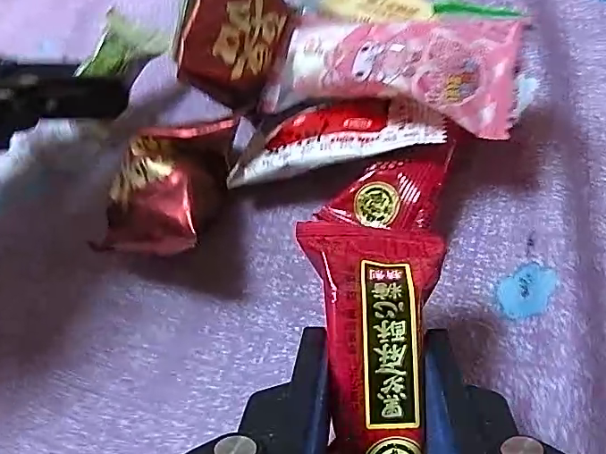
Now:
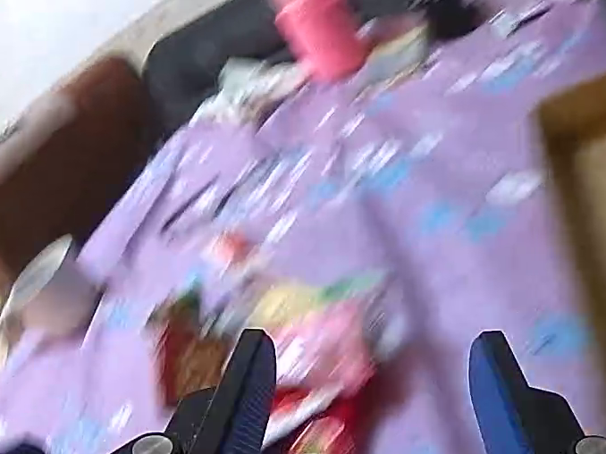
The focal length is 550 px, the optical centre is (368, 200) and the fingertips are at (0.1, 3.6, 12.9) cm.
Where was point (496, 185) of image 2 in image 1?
out of view
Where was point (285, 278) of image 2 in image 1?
out of view
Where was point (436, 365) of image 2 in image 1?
[575, 155]
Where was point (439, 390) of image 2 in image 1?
[574, 189]
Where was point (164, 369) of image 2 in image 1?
[196, 21]
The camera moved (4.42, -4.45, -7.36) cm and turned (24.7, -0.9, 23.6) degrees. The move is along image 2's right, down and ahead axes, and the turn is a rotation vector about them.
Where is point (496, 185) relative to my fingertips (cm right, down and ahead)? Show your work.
Match in image 1: out of view, so can't triangulate
Depth ≈ 33.4 cm
Right of the camera ≈ 7.9 cm
Down from the camera ≈ -1.0 cm
From the fingertips = (right, down, depth) - fingertips = (7.9, -1.0, 33.4) - (0.1, 3.6, 12.9) = (7.8, -4.6, 20.5) cm
Between the fingers? no
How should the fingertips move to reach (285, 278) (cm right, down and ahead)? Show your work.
Match in image 1: out of view, so can't triangulate
Depth ≈ 36.6 cm
Right of the camera = (x - centre x) * depth / focal length = (285 - 368) * 36.6 / 550 = -5.5 cm
Down from the camera = (y - centre y) * depth / focal length = (278 - 200) * 36.6 / 550 = 5.2 cm
From the fingertips = (right, down, depth) - fingertips = (-5.5, 5.2, 36.6) - (0.1, 3.6, 12.9) = (-5.6, 1.6, 23.7) cm
Between the fingers? no
